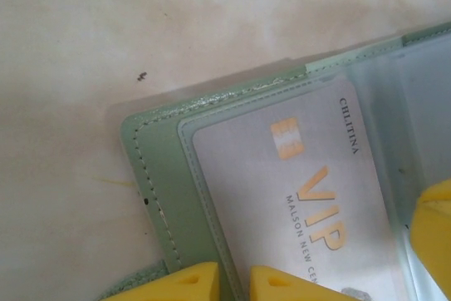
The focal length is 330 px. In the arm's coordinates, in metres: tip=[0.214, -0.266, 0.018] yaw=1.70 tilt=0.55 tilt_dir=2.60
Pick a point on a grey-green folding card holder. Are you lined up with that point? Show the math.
Grey-green folding card holder: at (150, 175)
Where the gripper would land: (232, 278)
Offset right in the image ~ -0.023 m
Offset up in the image ~ 0.030 m
Image right, in the arm's axes = (cos(yaw), sin(yaw)) = (cos(1.70), sin(1.70)) = (-0.129, 0.992)
Image up, in the arm's axes = (-sin(yaw), cos(yaw)) = (-0.992, -0.129)
Move = offset right * image right + offset up * image up = -0.023 * (-0.129, 0.992) + 0.030 * (-0.992, -0.129) = (-0.027, -0.027) m
Target = tip + move = (0.214, -0.266) + (-0.027, -0.027) = (0.187, -0.293) m
Distance to move = sqrt((-0.027)**2 + (-0.027)**2) = 0.038 m
Lined up (within 0.02 m)? 0.038 >= 0.02, so no
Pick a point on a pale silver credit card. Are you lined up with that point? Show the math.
Pale silver credit card: at (304, 199)
Where the gripper would land: (232, 278)
Offset right in the image ~ 0.022 m
Offset up in the image ~ 0.022 m
Image right, in the arm's axes = (cos(yaw), sin(yaw)) = (cos(1.70), sin(1.70)) = (-0.129, 0.992)
Image up, in the arm's axes = (-sin(yaw), cos(yaw)) = (-0.992, -0.129)
Move = offset right * image right + offset up * image up = 0.022 * (-0.129, 0.992) + 0.022 * (-0.992, -0.129) = (-0.025, 0.019) m
Target = tip + move = (0.214, -0.266) + (-0.025, 0.019) = (0.189, -0.247) m
Distance to move = sqrt((-0.025)**2 + 0.019**2) = 0.031 m
Lined up (within 0.02 m)? 0.031 >= 0.02, so no
